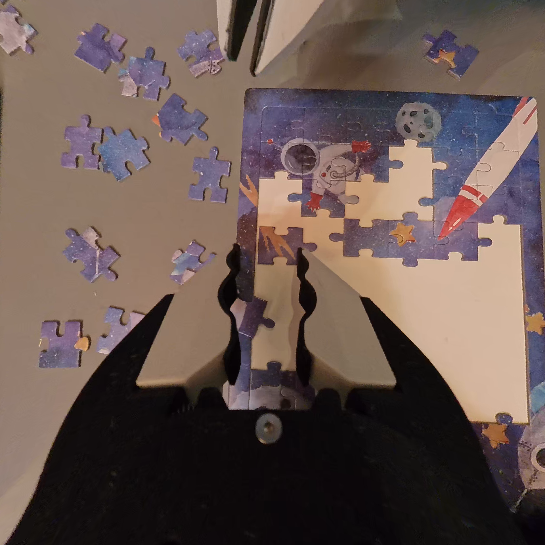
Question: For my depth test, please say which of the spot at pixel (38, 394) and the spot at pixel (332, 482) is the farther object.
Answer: the spot at pixel (38, 394)

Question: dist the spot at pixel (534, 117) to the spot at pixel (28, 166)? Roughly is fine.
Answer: 0.38 meters

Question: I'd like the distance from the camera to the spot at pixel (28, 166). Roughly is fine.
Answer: 0.17 meters

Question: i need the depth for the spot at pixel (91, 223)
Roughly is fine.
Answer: 0.17 meters

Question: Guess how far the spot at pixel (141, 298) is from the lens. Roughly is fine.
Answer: 0.16 meters

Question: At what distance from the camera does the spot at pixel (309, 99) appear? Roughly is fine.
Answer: 0.17 meters

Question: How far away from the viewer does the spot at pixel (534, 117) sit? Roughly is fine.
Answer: 0.17 meters

